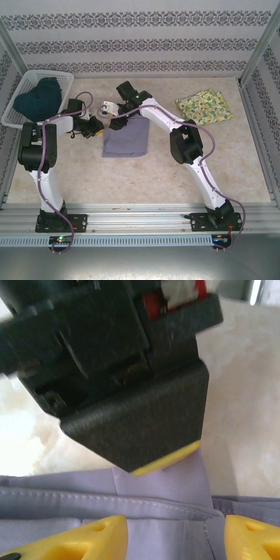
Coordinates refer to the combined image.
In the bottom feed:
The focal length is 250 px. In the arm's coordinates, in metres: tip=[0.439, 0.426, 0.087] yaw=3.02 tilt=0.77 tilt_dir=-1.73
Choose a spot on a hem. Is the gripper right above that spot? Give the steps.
Hem: at (163, 508)
Going straight down, the gripper lands at: (172, 523)
Offset right in the picture ≈ -0.006 m
Offset up in the picture ≈ 0.009 m
Picture right, in the arm's axes = (cos(yaw), sin(yaw)) = (cos(3.02), sin(3.02)) = (-0.993, 0.121)
Picture up, in the arm's axes = (-sin(yaw), cos(yaw)) = (-0.121, -0.993)
Move = offset right · picture right + offset up · picture up = -0.006 · (-0.993, 0.121) + 0.009 · (-0.121, -0.993) = (0.005, -0.010) m
Goal = tip + move = (0.439, 0.426) + (0.005, -0.010) = (0.444, 0.416) m
Distance to move = √(0.005² + (-0.010)²) = 0.011 m
Lined up (within 0.02 m)? 0.011 < 0.02, so yes
